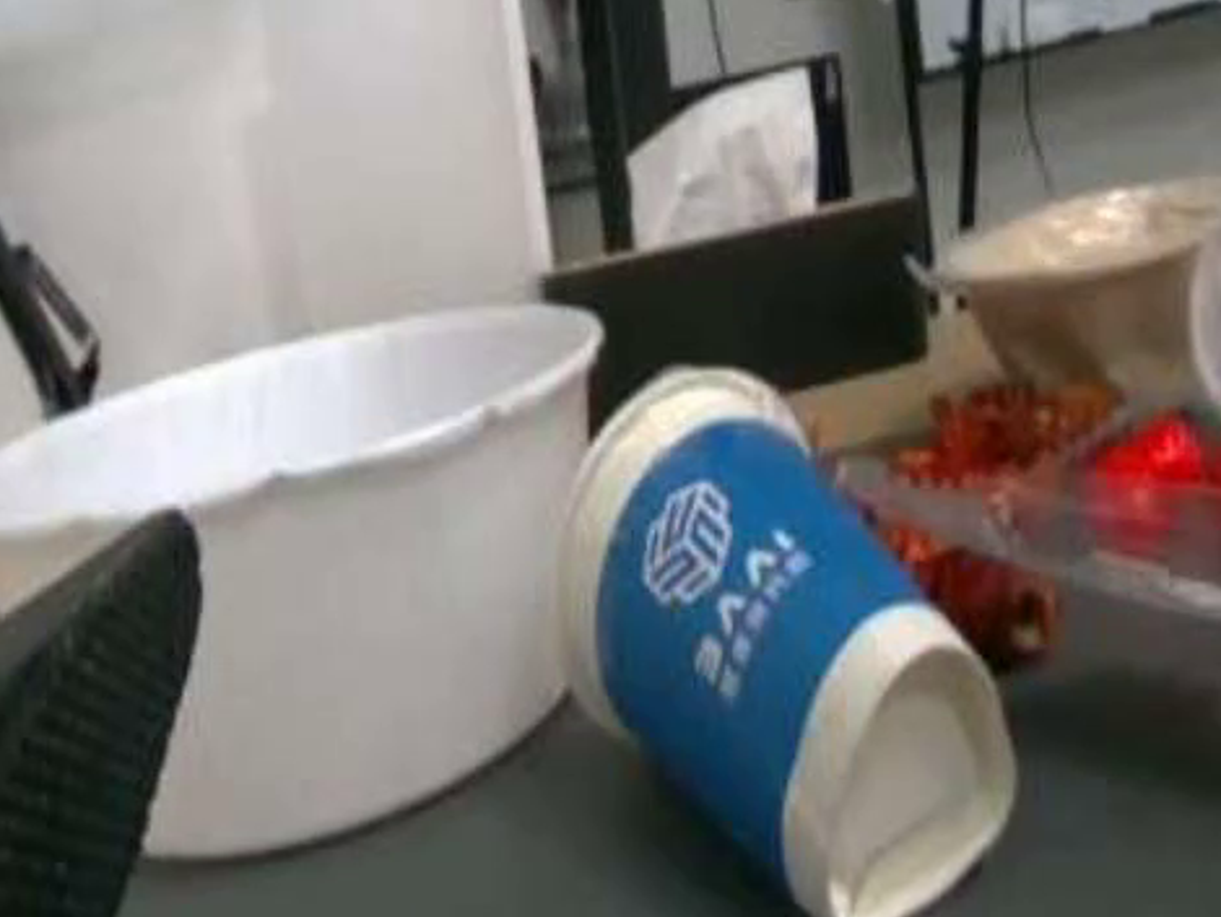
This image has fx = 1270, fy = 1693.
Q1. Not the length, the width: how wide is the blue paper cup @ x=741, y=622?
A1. 75 millimeters.

